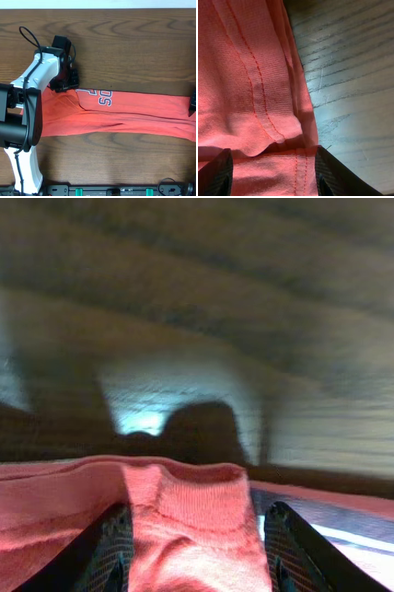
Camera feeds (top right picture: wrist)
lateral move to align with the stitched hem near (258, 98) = 0.3 inches left.
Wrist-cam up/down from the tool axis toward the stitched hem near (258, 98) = Up.
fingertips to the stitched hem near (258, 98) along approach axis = 0.5 inches.
